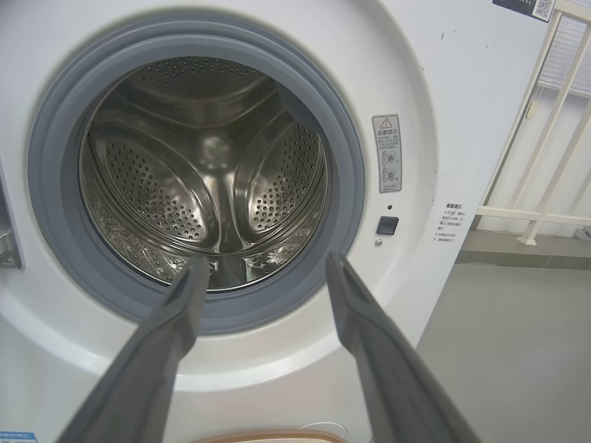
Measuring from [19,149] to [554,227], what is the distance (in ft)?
6.926

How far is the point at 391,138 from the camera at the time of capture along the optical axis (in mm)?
309

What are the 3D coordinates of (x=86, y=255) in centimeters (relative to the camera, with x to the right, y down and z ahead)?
(-22.0, 3.6, 29.7)

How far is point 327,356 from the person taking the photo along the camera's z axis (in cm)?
39.8

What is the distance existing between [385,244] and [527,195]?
5.129ft

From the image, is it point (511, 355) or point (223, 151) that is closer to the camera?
point (223, 151)

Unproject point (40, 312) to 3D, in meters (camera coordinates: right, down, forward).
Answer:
(-0.278, 0.101, 0.300)

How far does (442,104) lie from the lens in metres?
0.288

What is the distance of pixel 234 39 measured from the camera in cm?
23.6

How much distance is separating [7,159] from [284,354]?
0.374m

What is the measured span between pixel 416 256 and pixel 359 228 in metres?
0.073

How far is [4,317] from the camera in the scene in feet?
0.908

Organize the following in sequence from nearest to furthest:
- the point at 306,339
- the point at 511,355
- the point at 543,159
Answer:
the point at 306,339
the point at 511,355
the point at 543,159

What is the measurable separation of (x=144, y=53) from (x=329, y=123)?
16.8cm

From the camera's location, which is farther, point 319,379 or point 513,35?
point 319,379

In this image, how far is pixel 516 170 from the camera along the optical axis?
150.1 cm

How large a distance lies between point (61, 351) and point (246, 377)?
22.2 cm

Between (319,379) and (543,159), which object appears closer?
(319,379)

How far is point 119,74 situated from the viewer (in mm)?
228

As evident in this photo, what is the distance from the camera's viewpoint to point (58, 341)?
0.313 meters

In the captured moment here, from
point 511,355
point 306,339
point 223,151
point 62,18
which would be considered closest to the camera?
point 62,18

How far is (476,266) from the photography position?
1.399 metres

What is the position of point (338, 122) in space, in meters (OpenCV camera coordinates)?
(0.041, -0.094, 0.289)
